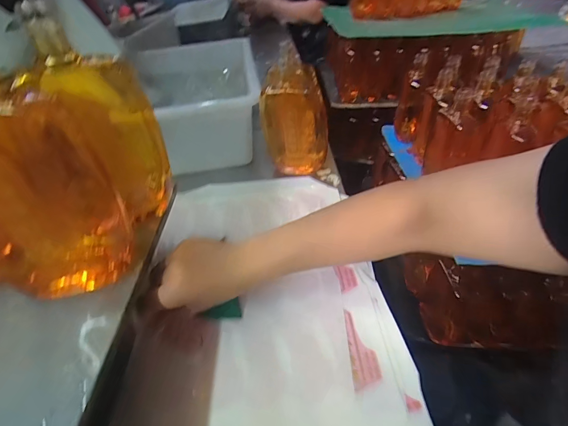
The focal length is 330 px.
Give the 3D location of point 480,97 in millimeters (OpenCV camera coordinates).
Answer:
(381, -223, 639)

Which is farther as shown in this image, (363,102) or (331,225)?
(363,102)

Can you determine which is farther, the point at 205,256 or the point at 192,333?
the point at 192,333

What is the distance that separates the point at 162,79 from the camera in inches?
48.76

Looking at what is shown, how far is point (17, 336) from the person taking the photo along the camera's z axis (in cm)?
25.9

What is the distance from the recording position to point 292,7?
1.592 meters

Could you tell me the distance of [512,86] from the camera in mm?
674

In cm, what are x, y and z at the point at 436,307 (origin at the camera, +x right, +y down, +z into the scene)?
(29.6, 18.3, 63.9)

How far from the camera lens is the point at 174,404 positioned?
32.8 cm

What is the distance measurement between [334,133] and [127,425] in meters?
1.063

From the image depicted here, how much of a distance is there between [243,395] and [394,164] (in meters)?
0.690

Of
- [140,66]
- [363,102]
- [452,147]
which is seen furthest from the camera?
[140,66]

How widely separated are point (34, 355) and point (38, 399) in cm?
3.9

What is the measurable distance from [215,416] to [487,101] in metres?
0.690

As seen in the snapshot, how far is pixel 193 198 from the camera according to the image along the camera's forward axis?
0.572m

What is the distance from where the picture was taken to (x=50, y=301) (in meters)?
0.279

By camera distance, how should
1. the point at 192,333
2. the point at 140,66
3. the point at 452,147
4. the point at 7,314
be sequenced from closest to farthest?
the point at 7,314 → the point at 192,333 → the point at 452,147 → the point at 140,66

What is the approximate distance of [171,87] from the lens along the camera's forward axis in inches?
49.84

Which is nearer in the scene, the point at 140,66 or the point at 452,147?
the point at 452,147

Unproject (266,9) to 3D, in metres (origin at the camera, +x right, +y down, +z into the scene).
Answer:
(-0.092, -1.069, 1.732)

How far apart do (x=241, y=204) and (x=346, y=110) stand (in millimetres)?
682

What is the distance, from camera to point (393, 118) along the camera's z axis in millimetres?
1130

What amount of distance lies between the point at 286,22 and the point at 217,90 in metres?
0.813
